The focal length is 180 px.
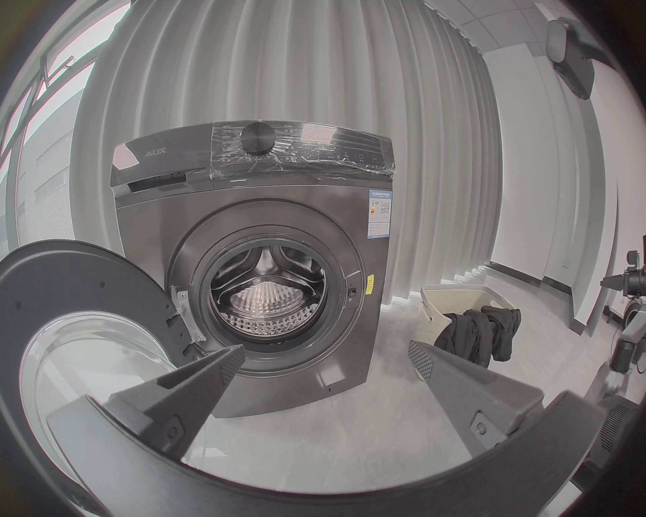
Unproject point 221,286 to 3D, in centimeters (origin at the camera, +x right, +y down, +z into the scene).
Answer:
(-38.2, 10.7, 59.9)

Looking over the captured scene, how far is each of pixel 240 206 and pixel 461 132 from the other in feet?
5.390

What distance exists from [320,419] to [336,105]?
4.156 feet

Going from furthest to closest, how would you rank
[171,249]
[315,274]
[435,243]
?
[435,243] → [315,274] → [171,249]

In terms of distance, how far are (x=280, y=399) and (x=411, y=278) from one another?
104.4cm

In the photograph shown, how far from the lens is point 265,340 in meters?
0.455

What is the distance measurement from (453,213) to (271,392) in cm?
151.6

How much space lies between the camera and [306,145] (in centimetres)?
28.1

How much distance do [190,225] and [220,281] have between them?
396mm

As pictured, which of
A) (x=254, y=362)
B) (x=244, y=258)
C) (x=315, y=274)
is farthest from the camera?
(x=315, y=274)

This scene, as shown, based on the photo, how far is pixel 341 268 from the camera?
15.73 inches

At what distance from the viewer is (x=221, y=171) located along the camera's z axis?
0.807 ft

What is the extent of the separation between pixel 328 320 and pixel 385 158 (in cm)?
40.8

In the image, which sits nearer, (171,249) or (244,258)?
(171,249)

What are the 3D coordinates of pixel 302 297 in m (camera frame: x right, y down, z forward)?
(-0.084, 0.164, 0.725)

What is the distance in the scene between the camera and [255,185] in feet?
0.911

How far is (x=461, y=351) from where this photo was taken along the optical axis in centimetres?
42.2

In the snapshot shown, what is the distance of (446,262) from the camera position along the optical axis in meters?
1.349

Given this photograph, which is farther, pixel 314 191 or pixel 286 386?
pixel 286 386

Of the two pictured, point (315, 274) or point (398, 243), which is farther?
point (398, 243)

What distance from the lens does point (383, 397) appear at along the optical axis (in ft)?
1.778

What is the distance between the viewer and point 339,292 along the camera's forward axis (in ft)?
1.372

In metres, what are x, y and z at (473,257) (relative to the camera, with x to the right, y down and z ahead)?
(1.567, -0.010, 1.469)
